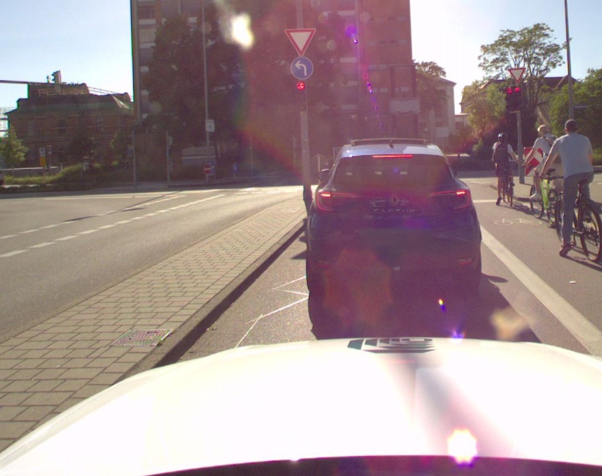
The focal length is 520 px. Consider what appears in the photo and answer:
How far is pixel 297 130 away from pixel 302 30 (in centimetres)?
3977

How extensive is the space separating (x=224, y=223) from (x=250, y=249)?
3687mm

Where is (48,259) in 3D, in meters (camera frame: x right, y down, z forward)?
(-3.63, 0.24, 8.54)

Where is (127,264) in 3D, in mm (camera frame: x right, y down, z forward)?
(-2274, 299, 7660)

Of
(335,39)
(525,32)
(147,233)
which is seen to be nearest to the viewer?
(147,233)

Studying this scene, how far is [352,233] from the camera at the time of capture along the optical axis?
5.01 metres

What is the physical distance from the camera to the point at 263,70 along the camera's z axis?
164 ft

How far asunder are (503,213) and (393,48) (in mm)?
70659

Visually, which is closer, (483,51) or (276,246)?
(276,246)

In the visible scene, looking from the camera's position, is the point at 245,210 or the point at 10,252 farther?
the point at 245,210

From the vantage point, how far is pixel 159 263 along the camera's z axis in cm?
688

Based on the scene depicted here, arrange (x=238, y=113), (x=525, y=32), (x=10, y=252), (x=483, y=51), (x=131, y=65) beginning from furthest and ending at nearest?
(x=131, y=65) > (x=483, y=51) > (x=525, y=32) > (x=238, y=113) > (x=10, y=252)

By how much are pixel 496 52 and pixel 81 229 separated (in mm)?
68961

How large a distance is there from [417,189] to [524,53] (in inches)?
2725

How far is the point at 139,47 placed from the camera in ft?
265

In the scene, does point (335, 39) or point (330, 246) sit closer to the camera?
point (330, 246)

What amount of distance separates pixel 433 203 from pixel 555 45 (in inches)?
2719

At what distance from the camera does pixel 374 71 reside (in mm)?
75758

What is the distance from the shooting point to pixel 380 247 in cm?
501

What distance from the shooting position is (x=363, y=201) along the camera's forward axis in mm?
4989

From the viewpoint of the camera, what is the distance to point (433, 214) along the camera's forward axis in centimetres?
489

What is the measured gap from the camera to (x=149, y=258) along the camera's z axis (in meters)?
7.91

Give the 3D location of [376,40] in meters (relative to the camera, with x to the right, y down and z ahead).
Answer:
(11.50, -29.52, 75.00)
